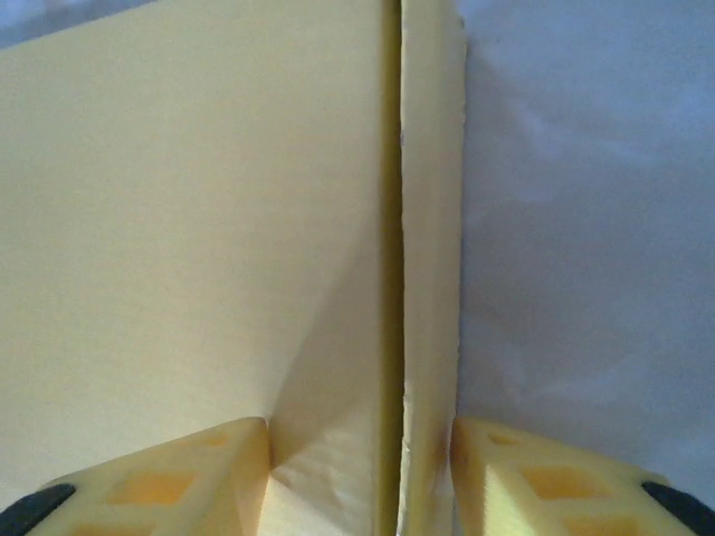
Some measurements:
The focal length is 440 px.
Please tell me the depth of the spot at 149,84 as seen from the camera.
0.119 metres.
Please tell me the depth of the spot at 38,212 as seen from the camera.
0.147 metres.
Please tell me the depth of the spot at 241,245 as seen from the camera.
0.108 metres.
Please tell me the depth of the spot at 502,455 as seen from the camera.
0.072 metres.
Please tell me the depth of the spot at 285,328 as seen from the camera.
0.104 metres.
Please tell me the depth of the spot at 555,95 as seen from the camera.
0.085 metres.
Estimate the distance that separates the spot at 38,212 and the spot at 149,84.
0.066 metres.
